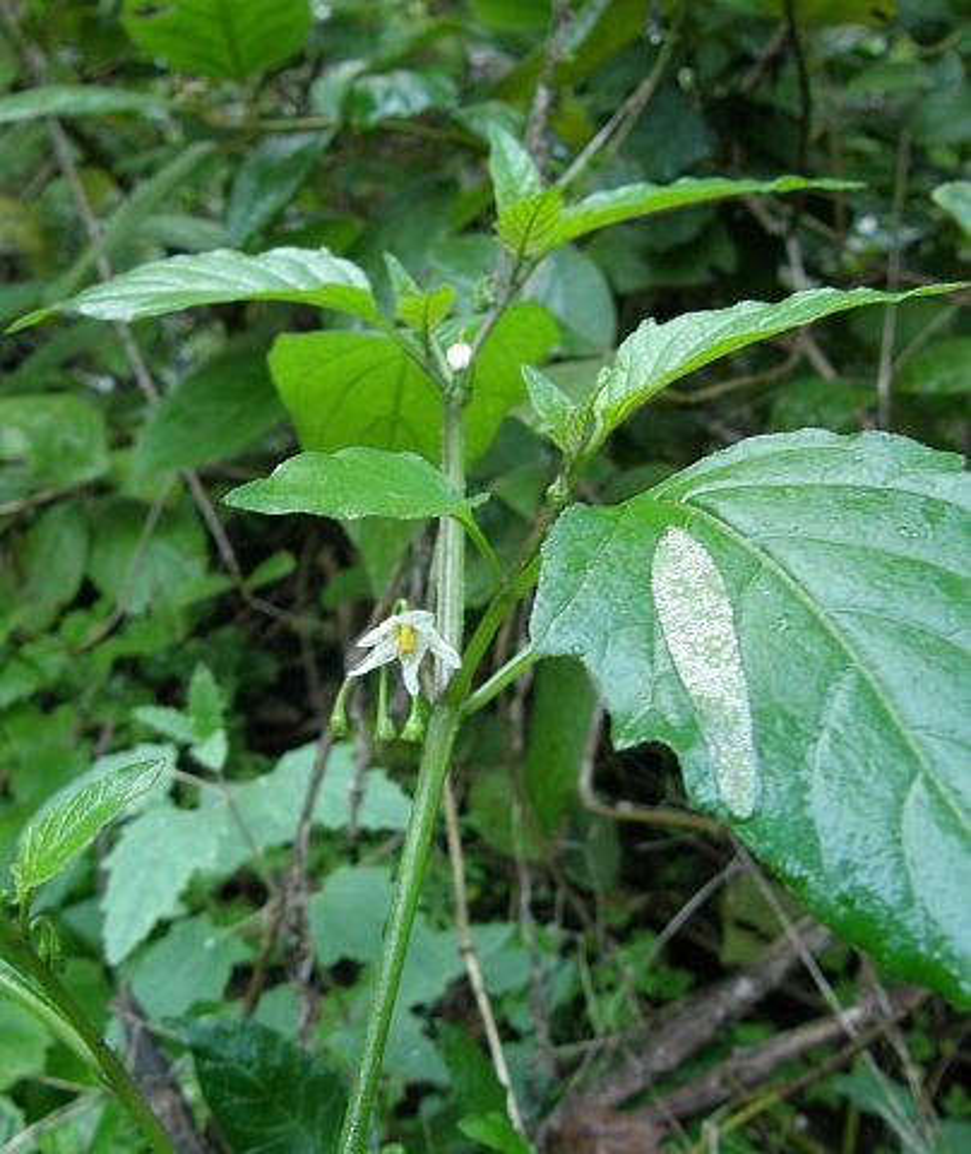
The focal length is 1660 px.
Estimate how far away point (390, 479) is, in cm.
16.6
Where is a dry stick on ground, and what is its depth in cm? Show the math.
Position in the image: (474, 958)
Edge pixels: (445, 780), (522, 1133)
Apparent size = sqrt((522 - 445)^2 + (1133 - 780)^2) = 361 px
Actual size: about 5.8 cm
Depth = focal length * actual size / apparent size = 1660 * 5.8 / 361 = 26.7 cm
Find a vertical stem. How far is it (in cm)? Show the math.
Position in the image: (419, 806)
Edge pixels: (354, 1152), (455, 388)
Apparent size = sqrt((455 - 354)^2 + (1152 - 388)^2) = 771 px
Actual size: about 8.0 cm
Depth = focal length * actual size / apparent size = 1660 * 8.0 / 771 = 17.2 cm
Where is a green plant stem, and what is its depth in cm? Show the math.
Position in the image: (453, 537)
Edge pixels: (438, 693), (455, 390)
Apparent size = sqrt((455 - 438)^2 + (693 - 390)^2) = 303 px
Actual size: about 3.4 cm
Depth = focal length * actual size / apparent size = 1660 * 3.4 / 303 = 18.6 cm
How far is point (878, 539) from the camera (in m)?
0.162
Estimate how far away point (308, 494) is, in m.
0.161
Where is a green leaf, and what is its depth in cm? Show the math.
Position in the image: (222, 287)
Edge pixels: (10, 330), (366, 277)
Apparent size = sqrt((366 - 10)^2 + (330 - 277)^2) = 360 px
Actual size: about 4.5 cm
Depth = focal length * actual size / apparent size = 1660 * 4.5 / 360 = 20.8 cm
